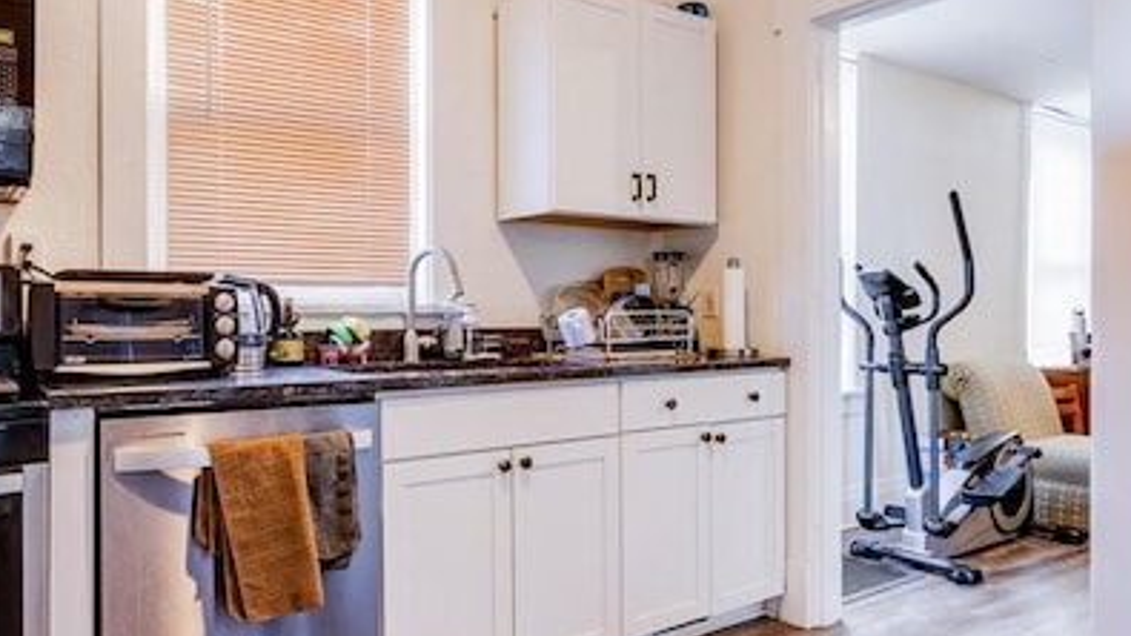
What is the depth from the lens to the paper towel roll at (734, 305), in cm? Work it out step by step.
Edge pixels: (733, 257), (735, 352)
True span parallel to the image plane ~ 35.6 cm
Span in the image = sqrt((735 - 733)**2 + (352 - 257)**2) = 95 px
Focal length ~ 820 px
Distance = focal length * true span / span in the image = 820 * 35.6 / 95 = 307.3 cm
